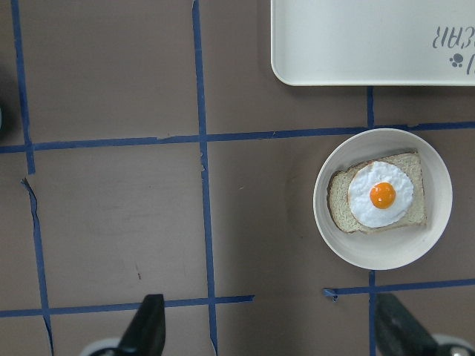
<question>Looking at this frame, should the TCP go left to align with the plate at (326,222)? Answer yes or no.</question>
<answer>no</answer>
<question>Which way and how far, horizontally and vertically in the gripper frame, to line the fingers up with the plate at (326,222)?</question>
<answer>You'd move 10.8 cm to the right and 4.1 cm down.</answer>
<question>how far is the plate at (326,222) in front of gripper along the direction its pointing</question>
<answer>32.5 cm in the pointing direction.</answer>
